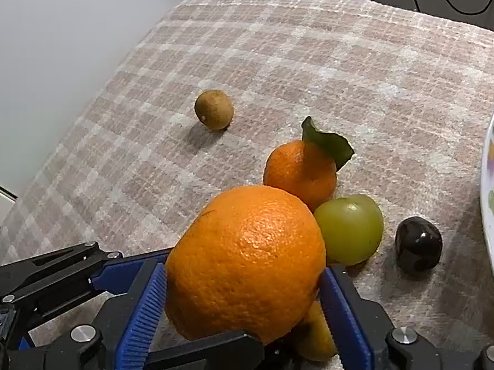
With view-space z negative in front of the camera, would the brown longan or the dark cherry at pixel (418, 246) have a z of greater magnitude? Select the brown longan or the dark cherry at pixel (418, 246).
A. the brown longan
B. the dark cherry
A
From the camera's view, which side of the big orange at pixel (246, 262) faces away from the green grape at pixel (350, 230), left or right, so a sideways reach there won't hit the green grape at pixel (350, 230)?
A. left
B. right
A
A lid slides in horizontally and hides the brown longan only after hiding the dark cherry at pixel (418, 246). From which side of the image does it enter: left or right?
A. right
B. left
A
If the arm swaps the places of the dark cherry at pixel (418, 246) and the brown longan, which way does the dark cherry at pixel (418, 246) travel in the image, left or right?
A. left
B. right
A
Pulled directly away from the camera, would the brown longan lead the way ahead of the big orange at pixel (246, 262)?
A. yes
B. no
A
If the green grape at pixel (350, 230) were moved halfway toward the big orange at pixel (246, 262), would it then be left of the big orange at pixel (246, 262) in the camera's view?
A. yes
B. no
B
